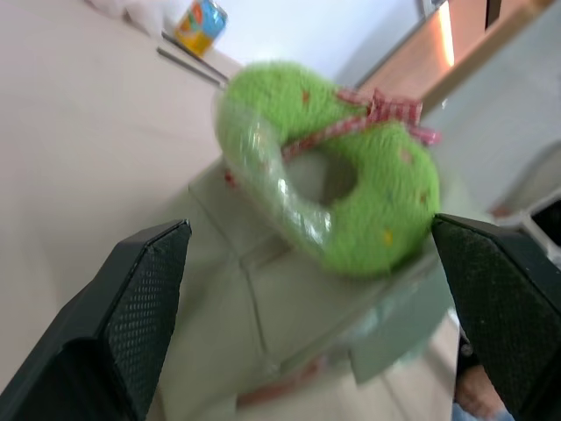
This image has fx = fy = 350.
Depth ordering question: point column 152, row 34 in front of point column 330, row 239 relative to the camera?
(A) No
(B) Yes
Answer:
(A) No
Please report the distance between the lens and point column 384, row 234.
(A) 0.102 m
(B) 0.147 m
Answer:
(A) 0.102 m
how far away is point column 206, row 193 from the camera in this shot
(A) 0.148 m
(B) 0.219 m
(C) 0.482 m
(D) 0.325 m
Answer:
(A) 0.148 m
Distance of point column 331, row 97 relative to point column 410, row 388?
(A) 0.146 m
(B) 0.320 m
(C) 0.216 m
(D) 0.474 m
Answer:
(B) 0.320 m
Please tell me the depth of point column 410, row 388 as seen from the camera.
(A) 0.333 m
(B) 0.163 m
Answer:
(A) 0.333 m
I want to know how far point column 206, row 217 is from the camera.
(A) 0.275 m
(B) 0.145 m
Answer:
(B) 0.145 m
